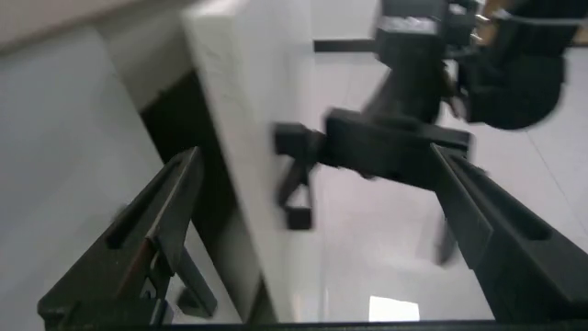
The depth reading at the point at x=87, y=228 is 14 cm.
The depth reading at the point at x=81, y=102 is 13 cm.
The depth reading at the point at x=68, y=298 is 7 cm.
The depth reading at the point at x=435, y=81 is 24 cm.
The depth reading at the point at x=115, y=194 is 16 cm.
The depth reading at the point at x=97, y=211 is 15 cm.
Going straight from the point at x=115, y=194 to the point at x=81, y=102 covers 5 cm.
